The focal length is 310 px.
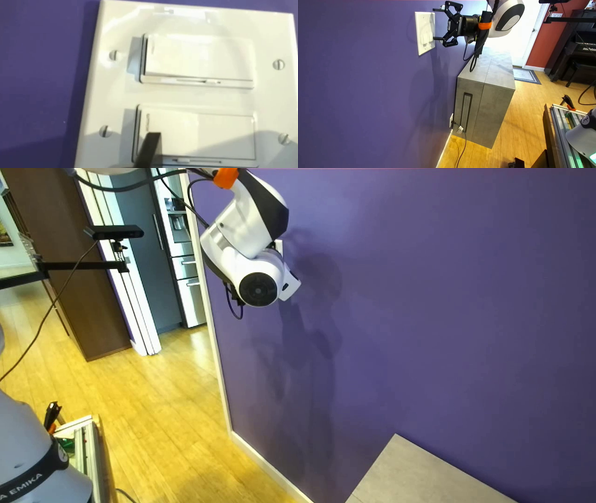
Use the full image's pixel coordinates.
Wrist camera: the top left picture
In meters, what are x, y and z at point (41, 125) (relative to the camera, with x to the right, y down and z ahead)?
(-0.057, 0.023, 0.174)

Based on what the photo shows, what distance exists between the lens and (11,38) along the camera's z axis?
19.8 centimetres

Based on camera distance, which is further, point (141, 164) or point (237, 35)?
point (237, 35)

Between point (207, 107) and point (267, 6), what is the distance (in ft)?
0.29

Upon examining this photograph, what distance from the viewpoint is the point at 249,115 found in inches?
6.56

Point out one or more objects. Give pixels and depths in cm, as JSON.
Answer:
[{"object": "white wall plate", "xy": [278, 100], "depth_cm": 17.0}]

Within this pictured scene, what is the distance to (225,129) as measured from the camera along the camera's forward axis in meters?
0.16

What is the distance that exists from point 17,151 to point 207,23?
130 mm

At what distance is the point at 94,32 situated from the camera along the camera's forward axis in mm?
200

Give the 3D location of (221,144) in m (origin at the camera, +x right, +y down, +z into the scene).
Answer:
(0.039, 0.032, 0.160)

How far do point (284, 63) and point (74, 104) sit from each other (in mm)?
125

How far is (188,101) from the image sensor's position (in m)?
0.17

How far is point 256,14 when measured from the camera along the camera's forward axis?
0.645 ft

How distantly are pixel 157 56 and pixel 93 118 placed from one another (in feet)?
0.17

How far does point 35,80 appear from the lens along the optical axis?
0.609 ft

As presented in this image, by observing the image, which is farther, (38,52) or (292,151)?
(38,52)

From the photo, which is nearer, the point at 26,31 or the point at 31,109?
the point at 31,109

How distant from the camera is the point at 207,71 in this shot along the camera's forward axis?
0.586 feet
